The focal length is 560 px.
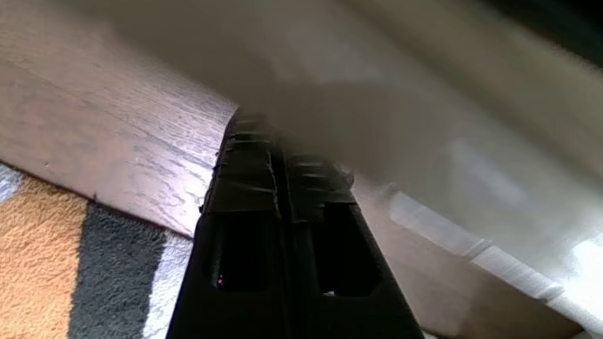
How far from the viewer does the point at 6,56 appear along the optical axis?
1.443 ft

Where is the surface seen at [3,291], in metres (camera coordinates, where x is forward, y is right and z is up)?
(0.555, -0.311, -0.129)

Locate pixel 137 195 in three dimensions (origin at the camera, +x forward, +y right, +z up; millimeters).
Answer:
(548, -164, -26)

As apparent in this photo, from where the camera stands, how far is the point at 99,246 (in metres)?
0.562

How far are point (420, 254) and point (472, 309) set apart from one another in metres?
0.139

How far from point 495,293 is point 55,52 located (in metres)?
0.629

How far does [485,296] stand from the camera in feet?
2.579

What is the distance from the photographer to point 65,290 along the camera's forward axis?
22.75 inches

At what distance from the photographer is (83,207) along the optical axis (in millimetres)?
533

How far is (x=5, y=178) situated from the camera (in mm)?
493

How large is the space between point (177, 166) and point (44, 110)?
136 mm

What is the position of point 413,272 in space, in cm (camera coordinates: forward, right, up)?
(72.4, 13.4, -12.6)

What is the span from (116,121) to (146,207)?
4.00 inches

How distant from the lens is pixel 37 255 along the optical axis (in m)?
0.546

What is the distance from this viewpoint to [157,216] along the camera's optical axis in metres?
0.568

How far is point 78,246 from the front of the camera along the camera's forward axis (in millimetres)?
554

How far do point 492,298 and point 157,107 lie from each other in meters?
0.528
